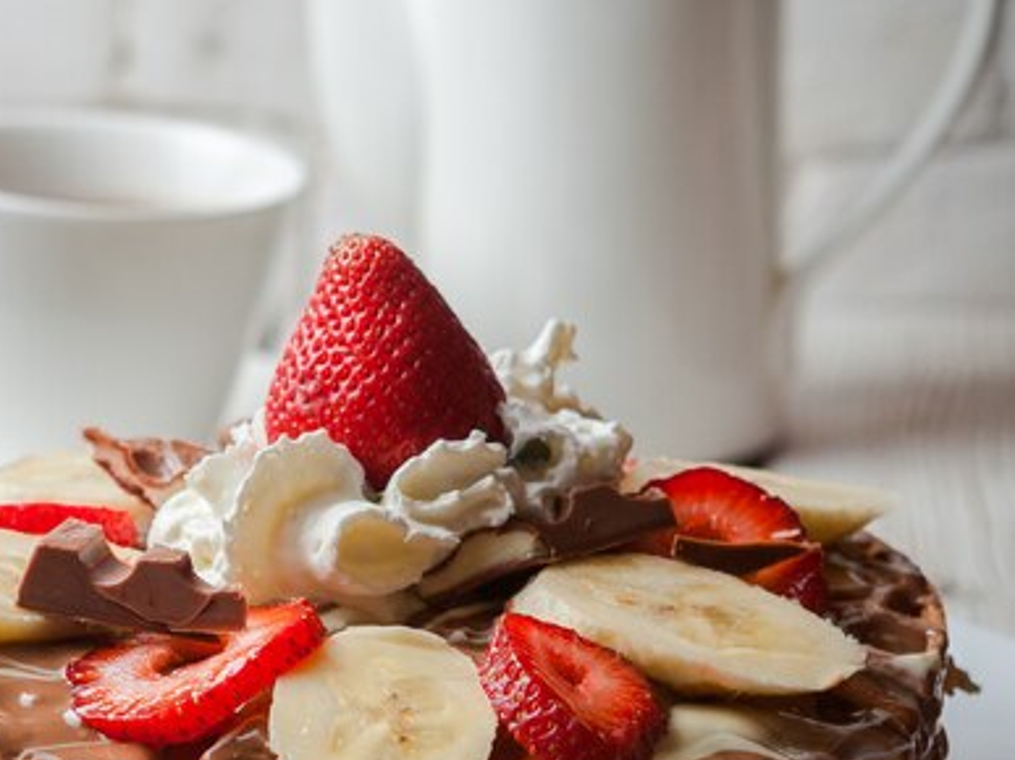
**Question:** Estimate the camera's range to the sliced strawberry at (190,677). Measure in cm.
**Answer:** I'd say 56.3 centimetres.

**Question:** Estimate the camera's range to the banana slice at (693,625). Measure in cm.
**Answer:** I'd say 57.7 centimetres.

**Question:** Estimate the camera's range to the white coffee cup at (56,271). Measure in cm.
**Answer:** I'd say 87.0 centimetres.

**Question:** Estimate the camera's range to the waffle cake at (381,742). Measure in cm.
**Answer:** I'd say 54.8 centimetres.

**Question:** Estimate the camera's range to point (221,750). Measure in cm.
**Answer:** I'd say 55.4 centimetres.

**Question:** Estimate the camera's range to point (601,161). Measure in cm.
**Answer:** I'd say 87.7 centimetres.

